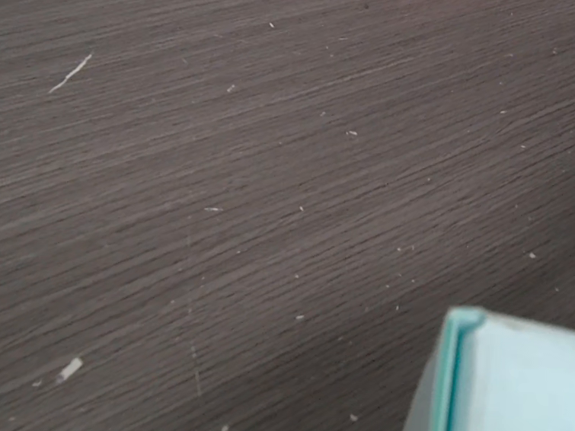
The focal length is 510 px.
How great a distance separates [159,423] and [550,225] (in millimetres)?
144

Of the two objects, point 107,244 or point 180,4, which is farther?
point 180,4

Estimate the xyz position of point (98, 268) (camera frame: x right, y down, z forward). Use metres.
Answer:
(-0.056, 0.016, 0.175)

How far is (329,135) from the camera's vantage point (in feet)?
0.67

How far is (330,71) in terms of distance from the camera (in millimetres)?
225

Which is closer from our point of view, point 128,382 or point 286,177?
point 128,382

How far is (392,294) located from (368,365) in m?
0.02

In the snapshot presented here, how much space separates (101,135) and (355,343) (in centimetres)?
11.9

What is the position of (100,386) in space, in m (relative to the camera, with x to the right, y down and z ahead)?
(-0.049, 0.044, 0.154)

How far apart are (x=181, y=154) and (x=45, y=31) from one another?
3.44 inches

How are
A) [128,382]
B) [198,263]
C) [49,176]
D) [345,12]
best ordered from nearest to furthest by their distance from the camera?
[128,382], [198,263], [49,176], [345,12]

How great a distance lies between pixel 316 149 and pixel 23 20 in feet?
0.45

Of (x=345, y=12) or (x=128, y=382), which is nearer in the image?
(x=128, y=382)

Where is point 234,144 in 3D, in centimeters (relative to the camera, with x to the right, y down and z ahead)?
(-1.8, -2.5, 20.2)

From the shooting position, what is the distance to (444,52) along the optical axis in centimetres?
23.3

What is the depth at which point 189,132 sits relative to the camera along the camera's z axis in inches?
8.10

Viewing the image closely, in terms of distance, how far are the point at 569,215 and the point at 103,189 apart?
16.9 centimetres

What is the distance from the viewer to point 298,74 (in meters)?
0.22

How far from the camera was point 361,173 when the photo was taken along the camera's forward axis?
19.3 centimetres

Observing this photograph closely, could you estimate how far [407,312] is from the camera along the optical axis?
16.2 centimetres

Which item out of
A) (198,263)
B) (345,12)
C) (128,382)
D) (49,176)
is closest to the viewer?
(128,382)

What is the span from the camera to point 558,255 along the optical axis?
17.0 cm

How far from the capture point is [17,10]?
0.25m
